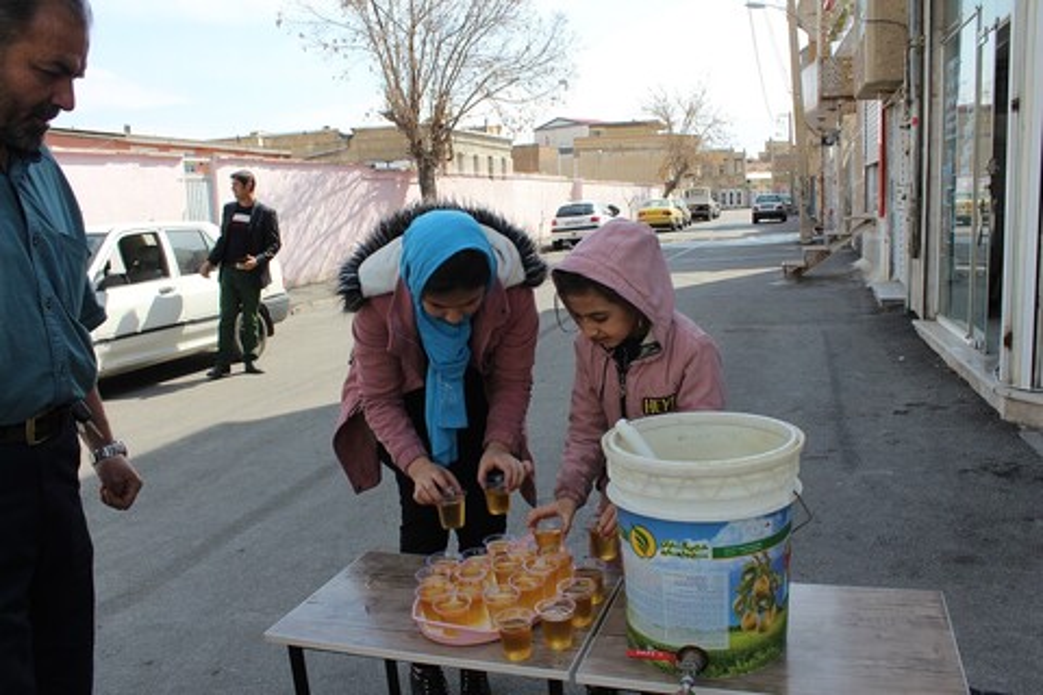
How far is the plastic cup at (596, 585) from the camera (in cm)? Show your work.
Endpoints: (576, 567), (601, 603)
Actual size ≈ 12.1 cm
Size in pixels = √((601 − 576)² + (603 − 567)²) = 44 px
Focal length ≈ 890 px
Depth = focal length × actual size / size in pixels = 890 × 12.1 / 44 = 244.8 cm
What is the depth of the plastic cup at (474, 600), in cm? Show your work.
Endpoints: (470, 580), (475, 625)
Actual size ≈ 11.4 cm
Size in pixels = √((475 − 470)² + (625 − 580)²) = 45 px
Depth = focal length × actual size / size in pixels = 890 × 11.4 / 45 = 225.5 cm
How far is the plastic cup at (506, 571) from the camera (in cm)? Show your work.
Endpoints: (492, 569), (522, 569)
Actual size ≈ 8.0 cm
Size in pixels = 522 − 492 = 30 px
Depth = focal length × actual size / size in pixels = 890 × 8.0 / 30 = 237.3 cm
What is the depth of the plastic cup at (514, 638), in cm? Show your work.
Endpoints: (515, 607), (515, 662)
Actual size ≈ 12.9 cm
Size in pixels = 662 − 607 = 55 px
Depth = focal length × actual size / size in pixels = 890 × 12.9 / 55 = 208.7 cm
